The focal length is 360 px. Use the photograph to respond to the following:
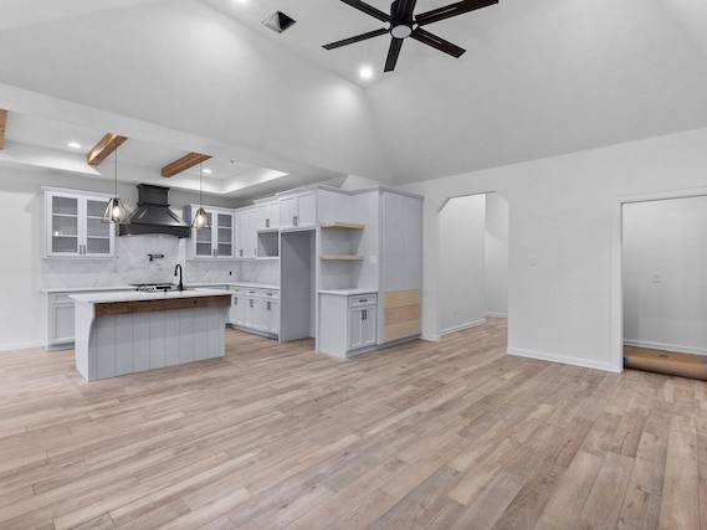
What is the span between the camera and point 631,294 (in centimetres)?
547

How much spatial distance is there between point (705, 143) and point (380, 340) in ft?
14.5

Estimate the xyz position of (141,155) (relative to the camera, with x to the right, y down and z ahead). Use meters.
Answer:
(-3.40, -1.75, 5.86)

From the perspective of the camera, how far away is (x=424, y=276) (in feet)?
20.3

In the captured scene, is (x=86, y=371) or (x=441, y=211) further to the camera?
(x=441, y=211)

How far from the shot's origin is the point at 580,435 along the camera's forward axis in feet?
8.93

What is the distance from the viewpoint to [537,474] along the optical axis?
222cm

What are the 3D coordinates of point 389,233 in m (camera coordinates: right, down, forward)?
(0.56, -0.48, 5.58)

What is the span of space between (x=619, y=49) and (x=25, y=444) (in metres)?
5.98

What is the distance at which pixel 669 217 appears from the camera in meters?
5.13

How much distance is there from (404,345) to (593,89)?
4078 millimetres

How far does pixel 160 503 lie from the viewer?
77.6 inches

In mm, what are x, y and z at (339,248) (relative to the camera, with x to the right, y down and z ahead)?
(-210, -255, 5672)

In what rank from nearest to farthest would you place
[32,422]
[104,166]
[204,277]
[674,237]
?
[32,422]
[674,237]
[104,166]
[204,277]

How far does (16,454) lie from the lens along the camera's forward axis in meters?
2.49

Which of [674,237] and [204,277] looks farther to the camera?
[204,277]

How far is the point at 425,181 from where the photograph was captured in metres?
6.14

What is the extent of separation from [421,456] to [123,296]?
3895 millimetres

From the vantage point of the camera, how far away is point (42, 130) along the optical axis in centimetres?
486

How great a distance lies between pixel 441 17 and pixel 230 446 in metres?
3.57

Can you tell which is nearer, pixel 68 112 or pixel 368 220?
pixel 68 112

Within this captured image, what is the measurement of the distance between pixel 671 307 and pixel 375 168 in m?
4.83

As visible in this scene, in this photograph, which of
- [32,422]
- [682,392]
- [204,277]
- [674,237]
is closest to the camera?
[32,422]
